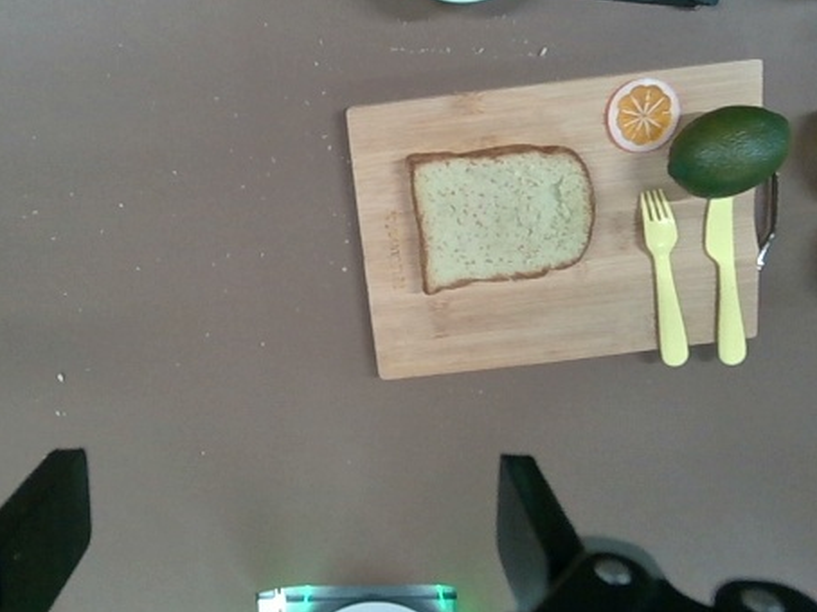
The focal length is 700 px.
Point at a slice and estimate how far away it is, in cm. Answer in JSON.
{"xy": [504, 213], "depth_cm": 55.4}
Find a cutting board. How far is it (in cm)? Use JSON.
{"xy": [591, 308], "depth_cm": 59.1}
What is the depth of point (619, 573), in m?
0.10
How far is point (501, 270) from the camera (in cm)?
56.7
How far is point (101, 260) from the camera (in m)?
0.60
